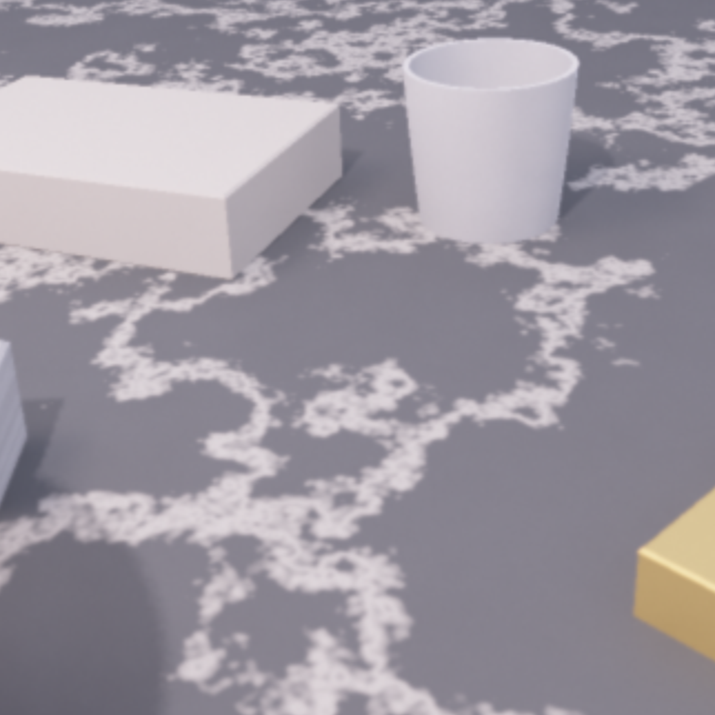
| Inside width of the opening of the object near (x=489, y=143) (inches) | 1.8 |
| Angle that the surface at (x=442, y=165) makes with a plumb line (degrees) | 5 |
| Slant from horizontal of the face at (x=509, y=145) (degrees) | 85 |
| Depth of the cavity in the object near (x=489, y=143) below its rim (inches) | 1.8 |
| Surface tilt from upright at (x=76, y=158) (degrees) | 90 |
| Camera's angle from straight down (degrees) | 60 |
